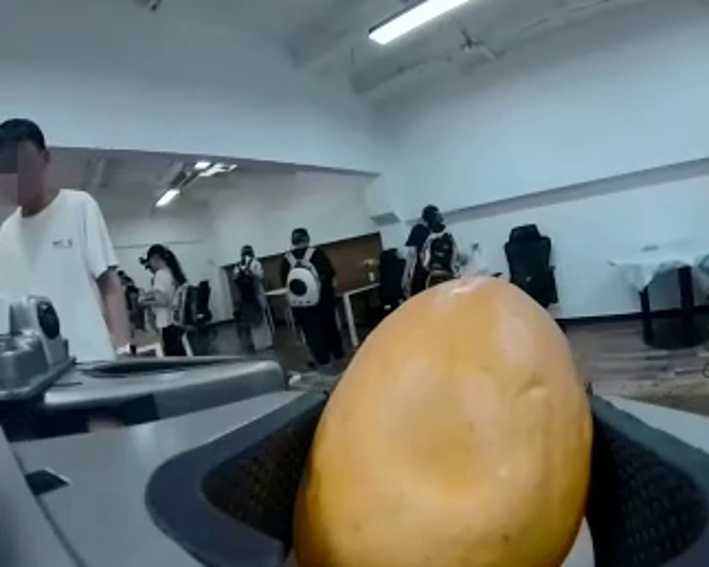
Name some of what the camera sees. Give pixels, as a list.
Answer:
- food [446, 456]

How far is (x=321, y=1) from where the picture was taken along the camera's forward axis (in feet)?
8.642

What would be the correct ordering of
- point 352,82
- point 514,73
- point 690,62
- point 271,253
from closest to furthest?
point 690,62
point 514,73
point 352,82
point 271,253

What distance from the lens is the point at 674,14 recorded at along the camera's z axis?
1583 millimetres

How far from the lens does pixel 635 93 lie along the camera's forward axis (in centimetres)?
214.0

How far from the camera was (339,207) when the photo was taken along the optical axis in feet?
17.713

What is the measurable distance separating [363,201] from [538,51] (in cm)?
318.9

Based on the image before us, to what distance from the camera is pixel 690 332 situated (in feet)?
6.069

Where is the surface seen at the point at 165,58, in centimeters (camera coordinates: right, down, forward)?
(-176.3, -184.9, 247.5)

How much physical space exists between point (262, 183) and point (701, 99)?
287.73 inches

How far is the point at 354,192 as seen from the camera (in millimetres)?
5104

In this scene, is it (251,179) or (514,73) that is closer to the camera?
(514,73)

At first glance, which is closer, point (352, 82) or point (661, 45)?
point (661, 45)

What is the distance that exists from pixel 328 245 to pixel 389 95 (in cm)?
264.0

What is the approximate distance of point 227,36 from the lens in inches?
111.40

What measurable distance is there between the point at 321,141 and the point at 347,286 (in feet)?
8.307

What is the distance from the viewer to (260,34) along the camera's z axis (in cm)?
307.0

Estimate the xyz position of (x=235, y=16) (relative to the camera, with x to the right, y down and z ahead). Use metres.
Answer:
(-1.345, -2.566, 2.765)
